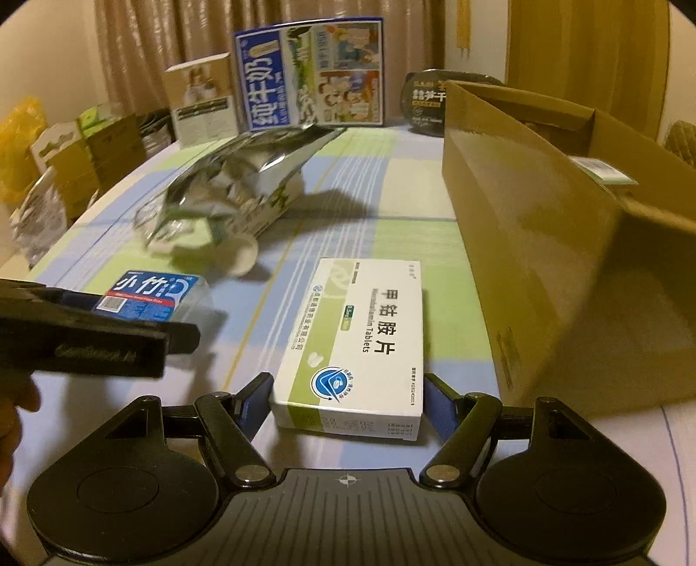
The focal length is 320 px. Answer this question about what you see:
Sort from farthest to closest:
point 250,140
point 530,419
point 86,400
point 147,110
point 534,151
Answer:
point 147,110 > point 250,140 > point 86,400 > point 534,151 > point 530,419

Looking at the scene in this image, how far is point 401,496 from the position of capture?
0.05 m

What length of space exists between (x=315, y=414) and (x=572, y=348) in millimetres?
104

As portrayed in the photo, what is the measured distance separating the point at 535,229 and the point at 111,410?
257mm

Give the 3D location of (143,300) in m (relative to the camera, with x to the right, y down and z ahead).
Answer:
(-0.123, 0.000, 0.170)

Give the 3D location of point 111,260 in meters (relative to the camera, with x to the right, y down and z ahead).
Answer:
(-0.261, -0.045, 0.291)

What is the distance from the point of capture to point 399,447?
0.485 ft

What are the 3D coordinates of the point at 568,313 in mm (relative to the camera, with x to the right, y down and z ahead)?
(78, 4, 94)

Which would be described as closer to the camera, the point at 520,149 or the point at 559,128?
the point at 520,149

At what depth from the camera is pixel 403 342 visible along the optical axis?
0.14m

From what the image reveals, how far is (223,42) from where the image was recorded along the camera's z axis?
107.5cm

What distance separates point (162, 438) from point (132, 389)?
0.15 metres

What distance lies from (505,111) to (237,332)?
365 mm

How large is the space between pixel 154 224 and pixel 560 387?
1.221 ft

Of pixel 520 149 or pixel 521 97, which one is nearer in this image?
pixel 520 149

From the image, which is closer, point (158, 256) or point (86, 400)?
point (86, 400)

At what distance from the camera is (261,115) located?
0.55m

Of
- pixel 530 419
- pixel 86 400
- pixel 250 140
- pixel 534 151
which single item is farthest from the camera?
pixel 250 140

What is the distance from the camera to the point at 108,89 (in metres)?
1.18

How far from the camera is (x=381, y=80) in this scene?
482 mm

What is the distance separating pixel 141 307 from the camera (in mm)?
165

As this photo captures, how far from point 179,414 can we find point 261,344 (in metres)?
0.12

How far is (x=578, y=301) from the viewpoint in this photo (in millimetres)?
89
